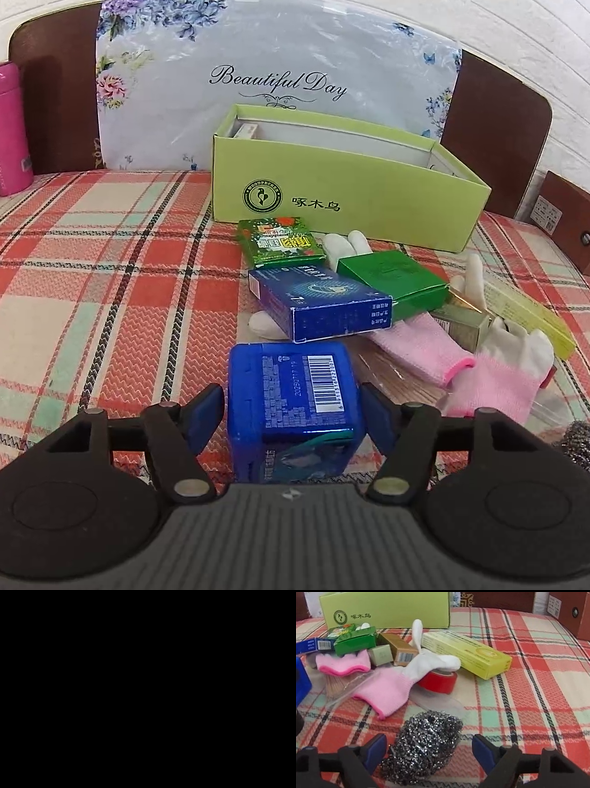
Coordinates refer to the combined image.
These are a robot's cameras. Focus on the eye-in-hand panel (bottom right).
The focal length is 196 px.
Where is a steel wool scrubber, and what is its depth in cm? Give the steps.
Location: (425, 745)
Edge pixels: (396, 735), (448, 763)
Span in pixels = sqrt((448 - 396)**2 + (763 - 735)**2) = 59 px
True span ~ 4.2 cm
Depth = focal length * true span / span in pixels = 196 * 4.2 / 59 = 14.0 cm
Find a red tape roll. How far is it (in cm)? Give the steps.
Location: (438, 681)
Edge pixels: (418, 682), (455, 683)
Span in pixels = sqrt((455 - 418)**2 + (683 - 682)**2) = 37 px
True span ~ 4.1 cm
Depth = focal length * true span / span in pixels = 196 * 4.1 / 37 = 21.7 cm
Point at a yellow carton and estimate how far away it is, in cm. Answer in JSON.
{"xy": [467, 653], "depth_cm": 23.2}
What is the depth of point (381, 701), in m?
0.203
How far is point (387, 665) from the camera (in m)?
0.245
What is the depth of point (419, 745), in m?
0.127
